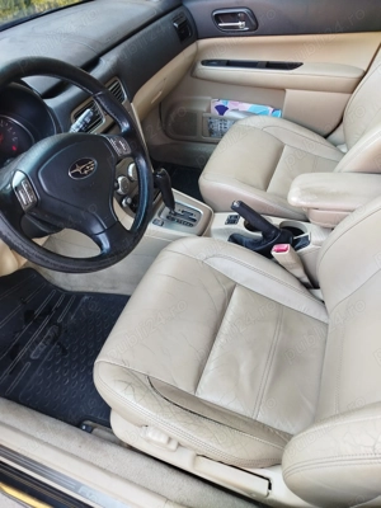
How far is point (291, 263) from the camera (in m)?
0.937
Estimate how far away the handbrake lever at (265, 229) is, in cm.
97.6
